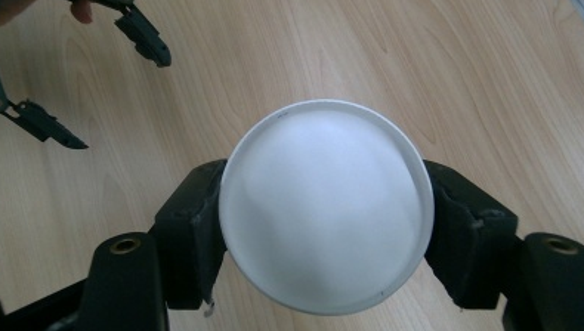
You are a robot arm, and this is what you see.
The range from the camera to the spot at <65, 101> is three hundred seven millimetres.
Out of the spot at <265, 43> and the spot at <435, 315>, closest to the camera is the spot at <435, 315>.
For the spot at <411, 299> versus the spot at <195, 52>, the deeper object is the spot at <195, 52>.
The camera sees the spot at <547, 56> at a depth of three hundred one millimetres.
